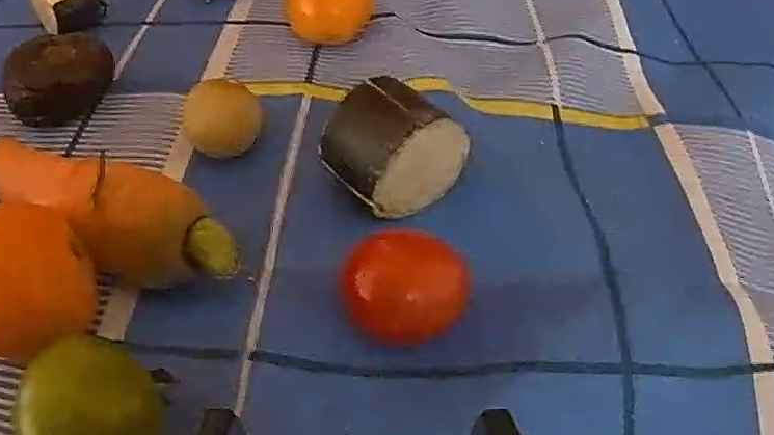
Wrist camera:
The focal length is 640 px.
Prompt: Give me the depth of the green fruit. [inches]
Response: about 4.6 inches

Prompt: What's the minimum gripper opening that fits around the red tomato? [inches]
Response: about 1.2 inches

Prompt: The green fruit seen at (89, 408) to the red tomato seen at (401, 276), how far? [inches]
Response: about 3.0 inches

